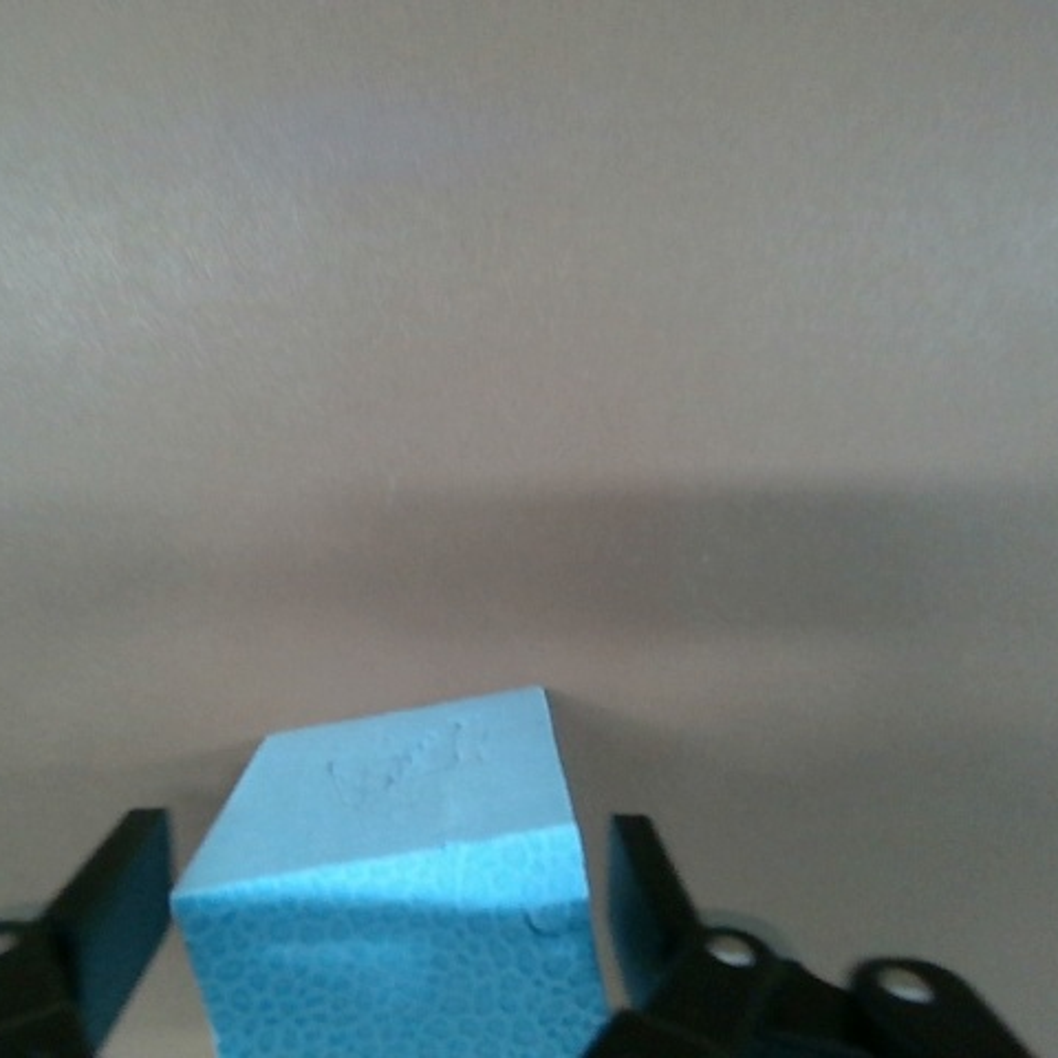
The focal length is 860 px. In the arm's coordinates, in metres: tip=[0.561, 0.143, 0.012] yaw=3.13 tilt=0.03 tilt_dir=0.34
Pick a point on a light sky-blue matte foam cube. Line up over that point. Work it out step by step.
Light sky-blue matte foam cube: at (382, 902)
Spot straight below the gripper: (396, 842)
Error right in the image: about 0.002 m
Error up in the image: about 0.012 m (measured in the arm's xy plane; from this camera angle, the point appears below the landing spot)
Image right, in the arm's axes = (cos(yaw), sin(yaw)) = (cos(3.13), sin(3.13)) = (-1.000, 0.012)
Image up, in the arm's axes = (-sin(yaw), cos(yaw)) = (-0.012, -1.000)
Move = error right * image right + error up * image up = 0.002 * (-1.000, 0.012) + 0.012 * (-0.012, -1.000) = (-0.002, -0.012) m
New position = tip + move = (0.561, 0.143) + (-0.002, -0.012) = (0.559, 0.131) m
Length of the move = sqrt((-0.002)^2 + (-0.012)^2) = 0.012 m
Lined up before the move (within 0.02 m)? 0.012 < 0.02, so yes
